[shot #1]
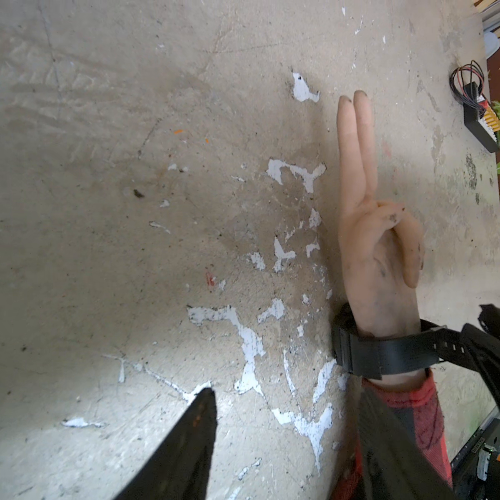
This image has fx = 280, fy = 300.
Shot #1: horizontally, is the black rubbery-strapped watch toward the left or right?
Right.
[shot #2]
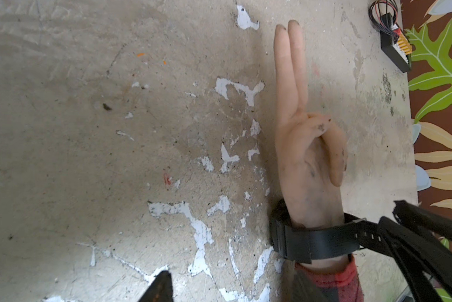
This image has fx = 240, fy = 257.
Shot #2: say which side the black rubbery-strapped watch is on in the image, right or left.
Right.
